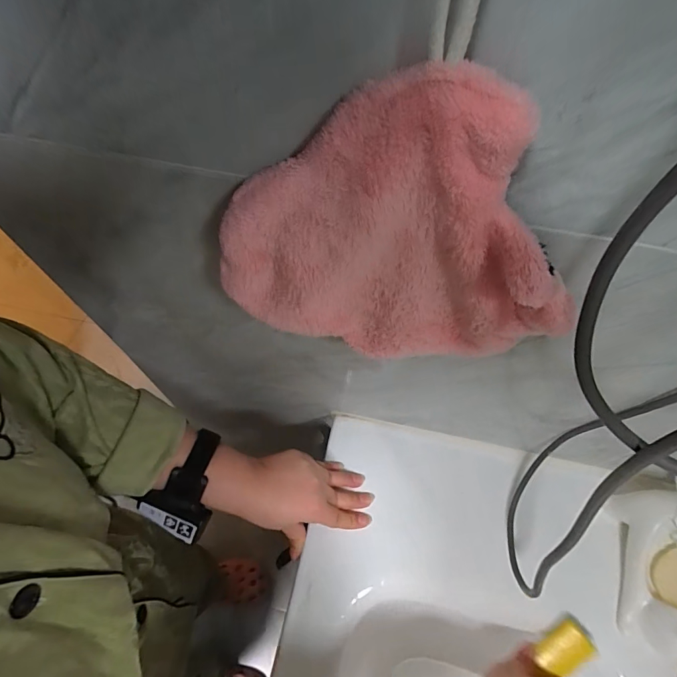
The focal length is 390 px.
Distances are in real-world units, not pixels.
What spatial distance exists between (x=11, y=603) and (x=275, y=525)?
0.746ft

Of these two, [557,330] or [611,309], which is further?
[611,309]

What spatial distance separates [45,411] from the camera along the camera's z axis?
0.31 m

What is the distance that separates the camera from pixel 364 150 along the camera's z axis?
160 mm

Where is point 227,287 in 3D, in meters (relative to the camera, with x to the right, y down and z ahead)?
(-0.072, -0.033, 0.250)

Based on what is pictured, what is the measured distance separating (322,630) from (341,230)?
41.3 cm

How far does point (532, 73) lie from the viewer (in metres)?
0.14

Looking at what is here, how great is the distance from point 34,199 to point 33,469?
0.18 meters

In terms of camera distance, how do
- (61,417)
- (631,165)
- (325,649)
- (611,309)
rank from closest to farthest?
(631,165)
(611,309)
(61,417)
(325,649)

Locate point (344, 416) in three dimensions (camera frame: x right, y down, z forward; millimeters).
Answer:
(8, 103, 511)

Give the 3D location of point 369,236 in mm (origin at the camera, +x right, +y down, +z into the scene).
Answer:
(15, -50, 188)

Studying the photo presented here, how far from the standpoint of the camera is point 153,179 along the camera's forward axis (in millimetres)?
223

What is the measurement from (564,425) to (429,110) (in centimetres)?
36.5

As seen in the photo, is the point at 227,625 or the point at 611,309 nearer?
the point at 611,309

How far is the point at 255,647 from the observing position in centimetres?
104.7

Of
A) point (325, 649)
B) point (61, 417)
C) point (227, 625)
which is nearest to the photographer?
point (61, 417)

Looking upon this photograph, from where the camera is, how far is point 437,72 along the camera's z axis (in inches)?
5.26

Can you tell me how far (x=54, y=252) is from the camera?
0.32 meters

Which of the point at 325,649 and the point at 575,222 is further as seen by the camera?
the point at 325,649

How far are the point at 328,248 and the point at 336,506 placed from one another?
332 mm

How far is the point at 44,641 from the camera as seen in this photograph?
0.721ft

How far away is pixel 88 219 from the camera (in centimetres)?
26.9

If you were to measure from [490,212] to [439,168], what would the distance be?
0.102 feet
